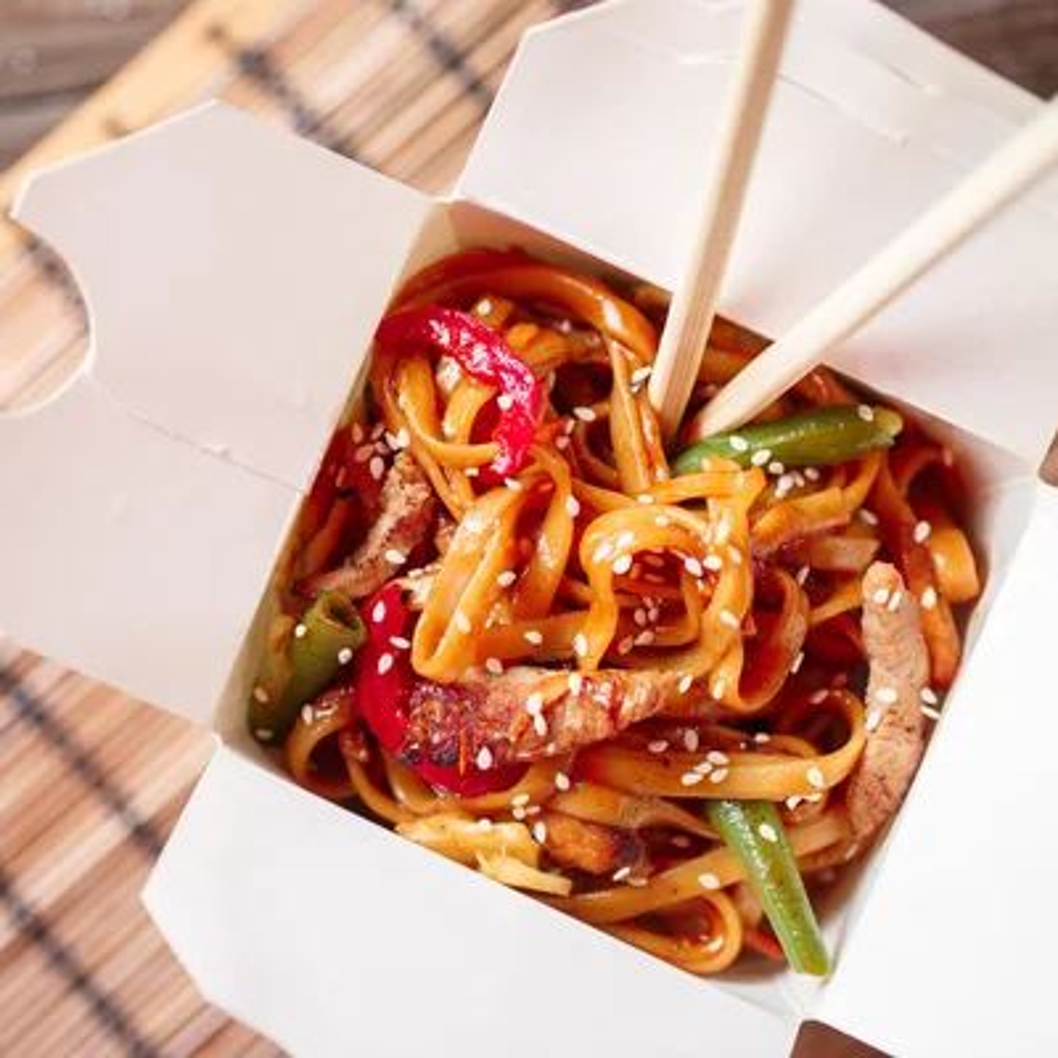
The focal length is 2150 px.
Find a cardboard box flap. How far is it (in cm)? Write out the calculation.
Pixel: (228, 279)
Opposite edges: (96, 152), (345, 395)
Size in pixels = sqrt((345 - 96)^2 + (395 - 152)^2) = 348 px
Real size: about 4.8 cm
Distance = focal length * real size / size in pixels = 2150 * 4.8 / 348 = 29.7 cm
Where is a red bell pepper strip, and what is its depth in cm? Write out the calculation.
Pixel: (395, 699)
Opposite edges: (363, 604), (466, 794)
Size in pixels = sqrt((466 - 363)^2 + (794 - 604)^2) = 216 px
Real size: about 3.2 cm
Distance = focal length * real size / size in pixels = 2150 * 3.2 / 216 = 31.9 cm
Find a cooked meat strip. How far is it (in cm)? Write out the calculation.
Pixel: (514, 723)
Opposite edges: (408, 728), (702, 691)
Size in pixels = sqrt((702 - 408)^2 + (728 - 691)^2) = 296 px
Real size: about 4.2 cm
Distance = focal length * real size / size in pixels = 2150 * 4.2 / 296 = 30.5 cm
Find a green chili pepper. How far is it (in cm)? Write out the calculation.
Pixel: (800, 437)
Opposite edges: (673, 461), (900, 424)
Size in pixels = sqrt((900 - 673)^2 + (461 - 424)^2) = 230 px
Real size: about 3.4 cm
Distance = focal length * real size / size in pixels = 2150 * 3.4 / 230 = 31.8 cm
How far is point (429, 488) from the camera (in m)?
0.318
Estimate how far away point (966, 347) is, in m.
0.303
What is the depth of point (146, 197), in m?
0.294
